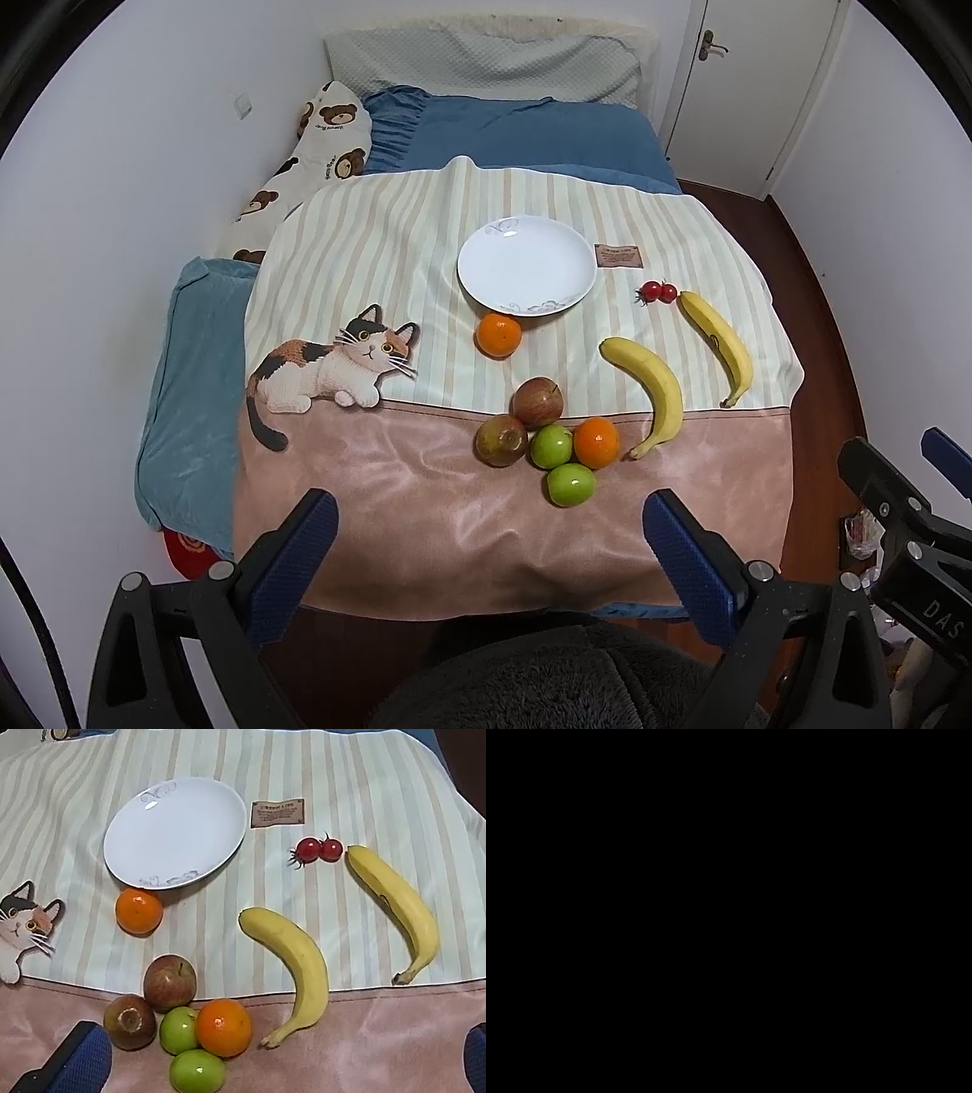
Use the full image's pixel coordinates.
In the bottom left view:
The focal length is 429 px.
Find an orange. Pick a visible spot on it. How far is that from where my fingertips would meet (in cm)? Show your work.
Where the fingertips would meet: at (292, 1019), depth: about 12.9 cm
Orange: at (139, 912), depth: about 49.3 cm
Forward = object depth - fingertip depth = 49.3 - 12.9 = 36.4 cm
Right of the fingertips: about -18.1 cm
Down from the fingertips: about -2.4 cm
Straight-line distance = sqrt(forward^2 + right^2 + down^2) = sqrt(36.4^2 + (-18.1)^2 + (-2.4)^2) = 40.7 cm
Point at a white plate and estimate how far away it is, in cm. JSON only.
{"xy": [175, 832], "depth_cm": 58.3}
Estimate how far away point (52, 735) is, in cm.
118.1
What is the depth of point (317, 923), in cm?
48.6
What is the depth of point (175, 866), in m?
0.554
